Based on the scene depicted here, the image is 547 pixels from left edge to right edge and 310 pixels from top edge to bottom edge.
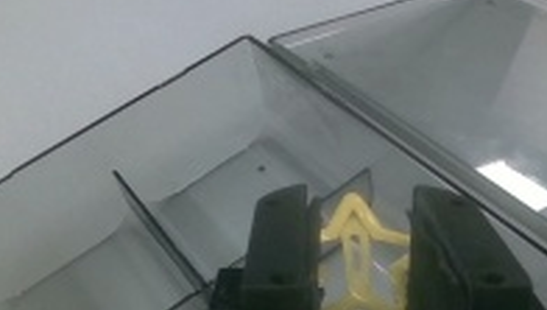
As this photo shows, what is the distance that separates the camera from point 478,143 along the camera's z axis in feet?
0.685

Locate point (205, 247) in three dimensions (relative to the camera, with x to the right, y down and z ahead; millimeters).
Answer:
(-23, 31, 204)

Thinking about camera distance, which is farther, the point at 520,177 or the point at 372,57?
the point at 372,57

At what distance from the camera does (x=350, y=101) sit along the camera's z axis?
17.7 centimetres

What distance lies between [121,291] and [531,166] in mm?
141

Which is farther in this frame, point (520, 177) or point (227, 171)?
point (227, 171)

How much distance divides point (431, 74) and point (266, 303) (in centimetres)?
18.4

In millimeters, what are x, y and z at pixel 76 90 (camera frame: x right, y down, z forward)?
(-89, -29, 283)

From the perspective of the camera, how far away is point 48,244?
201 millimetres

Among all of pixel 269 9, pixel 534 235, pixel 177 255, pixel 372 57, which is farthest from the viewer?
pixel 269 9

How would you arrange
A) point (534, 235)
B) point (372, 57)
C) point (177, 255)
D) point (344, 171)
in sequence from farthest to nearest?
point (372, 57) → point (344, 171) → point (177, 255) → point (534, 235)

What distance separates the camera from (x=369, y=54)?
255 mm

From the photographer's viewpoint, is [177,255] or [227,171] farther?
[227,171]

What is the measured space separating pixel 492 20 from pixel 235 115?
0.385 feet

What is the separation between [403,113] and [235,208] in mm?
72

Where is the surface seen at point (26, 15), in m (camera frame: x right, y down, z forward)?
(-0.133, -0.075, 0.342)

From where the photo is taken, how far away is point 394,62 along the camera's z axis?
24.8 cm

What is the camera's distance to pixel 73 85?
0.287 metres

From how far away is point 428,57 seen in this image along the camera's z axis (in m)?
0.246

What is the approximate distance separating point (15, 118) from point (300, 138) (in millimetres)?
141

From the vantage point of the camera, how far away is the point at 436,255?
0.084m

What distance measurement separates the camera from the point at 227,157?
228mm
